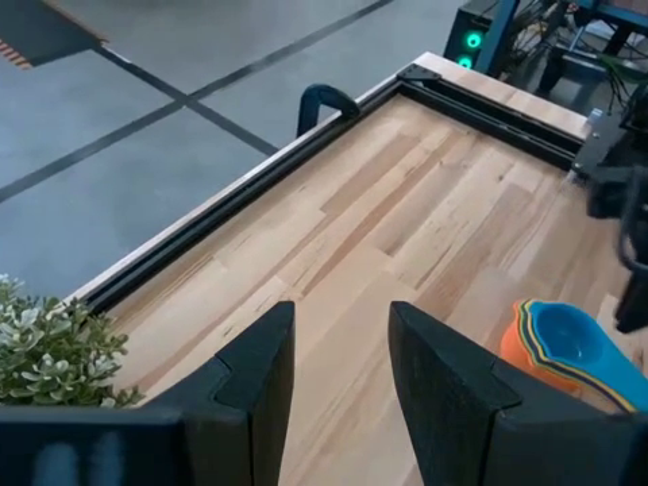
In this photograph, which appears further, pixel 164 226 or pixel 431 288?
pixel 164 226

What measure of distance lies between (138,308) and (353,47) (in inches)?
103.95

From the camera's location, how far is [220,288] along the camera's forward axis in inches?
18.53

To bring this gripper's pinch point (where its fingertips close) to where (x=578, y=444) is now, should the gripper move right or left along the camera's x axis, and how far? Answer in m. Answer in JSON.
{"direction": "right", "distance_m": 0.019}

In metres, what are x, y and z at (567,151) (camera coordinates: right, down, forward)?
(0.379, -0.142, 0.691)

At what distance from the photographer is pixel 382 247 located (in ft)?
1.768

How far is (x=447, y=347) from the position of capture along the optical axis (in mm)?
80

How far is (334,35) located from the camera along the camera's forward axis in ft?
9.165

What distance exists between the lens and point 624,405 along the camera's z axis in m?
0.372

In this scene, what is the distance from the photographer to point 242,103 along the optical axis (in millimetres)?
2195

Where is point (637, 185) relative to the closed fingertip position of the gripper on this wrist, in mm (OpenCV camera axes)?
(225, -62, 219)

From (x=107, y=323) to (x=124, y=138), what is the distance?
6.236ft

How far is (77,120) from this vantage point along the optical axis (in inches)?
76.91

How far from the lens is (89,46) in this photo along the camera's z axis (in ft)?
7.796

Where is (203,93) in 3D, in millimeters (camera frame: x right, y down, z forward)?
(-618, -761, 2210)

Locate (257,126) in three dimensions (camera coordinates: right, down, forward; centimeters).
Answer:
(-32.0, -55.6, 207.8)

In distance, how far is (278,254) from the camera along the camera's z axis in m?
0.510

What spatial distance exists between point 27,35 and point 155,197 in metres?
1.556

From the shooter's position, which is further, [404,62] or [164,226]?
[404,62]

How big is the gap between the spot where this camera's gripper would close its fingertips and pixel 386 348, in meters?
0.355

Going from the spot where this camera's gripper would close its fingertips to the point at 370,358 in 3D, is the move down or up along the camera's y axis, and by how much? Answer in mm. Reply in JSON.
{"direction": "down", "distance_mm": 96}

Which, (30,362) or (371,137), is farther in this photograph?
(371,137)

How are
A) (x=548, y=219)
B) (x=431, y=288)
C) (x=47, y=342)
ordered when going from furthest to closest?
(x=548, y=219)
(x=431, y=288)
(x=47, y=342)

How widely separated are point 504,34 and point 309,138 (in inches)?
56.76

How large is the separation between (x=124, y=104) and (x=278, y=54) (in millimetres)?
955

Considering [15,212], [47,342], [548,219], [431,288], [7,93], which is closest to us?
[47,342]

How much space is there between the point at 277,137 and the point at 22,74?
135.7cm
